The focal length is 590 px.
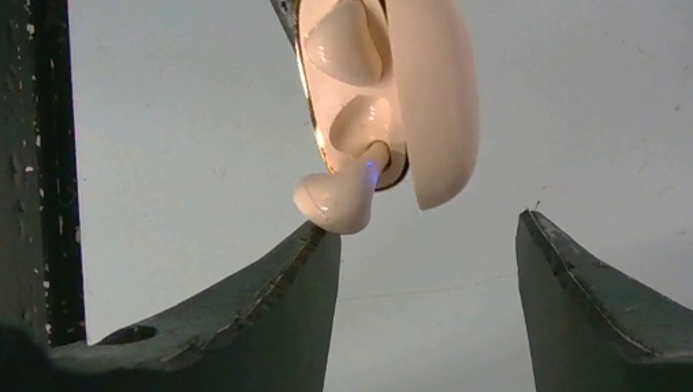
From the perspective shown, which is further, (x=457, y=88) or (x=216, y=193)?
(x=216, y=193)

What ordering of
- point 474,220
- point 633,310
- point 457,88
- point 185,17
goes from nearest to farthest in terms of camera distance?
point 633,310, point 457,88, point 185,17, point 474,220

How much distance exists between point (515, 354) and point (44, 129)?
1.285ft

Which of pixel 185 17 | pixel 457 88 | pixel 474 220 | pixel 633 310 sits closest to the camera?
pixel 633 310

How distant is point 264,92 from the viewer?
0.43 metres

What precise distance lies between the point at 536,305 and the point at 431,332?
365mm

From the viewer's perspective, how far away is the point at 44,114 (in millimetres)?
435

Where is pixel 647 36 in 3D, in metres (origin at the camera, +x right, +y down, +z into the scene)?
(0.235, -0.125, 0.425)

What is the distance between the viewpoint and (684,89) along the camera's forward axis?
1.422 ft

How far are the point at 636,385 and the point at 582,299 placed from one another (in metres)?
0.03

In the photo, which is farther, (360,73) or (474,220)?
(474,220)

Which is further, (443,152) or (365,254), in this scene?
(365,254)

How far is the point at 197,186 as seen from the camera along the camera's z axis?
0.45 meters

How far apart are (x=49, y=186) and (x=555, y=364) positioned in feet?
1.39

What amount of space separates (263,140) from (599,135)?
0.850 feet

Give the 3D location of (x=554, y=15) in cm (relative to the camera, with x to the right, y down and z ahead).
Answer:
(15.7, -13.7, 42.2)

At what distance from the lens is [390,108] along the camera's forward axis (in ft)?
0.43

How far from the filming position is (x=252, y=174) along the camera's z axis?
445mm

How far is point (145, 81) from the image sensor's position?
432 mm

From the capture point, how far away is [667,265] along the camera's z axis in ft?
1.52

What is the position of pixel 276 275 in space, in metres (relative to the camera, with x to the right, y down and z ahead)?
(-0.011, 0.013, 0.103)

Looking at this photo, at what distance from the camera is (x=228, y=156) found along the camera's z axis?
443 mm
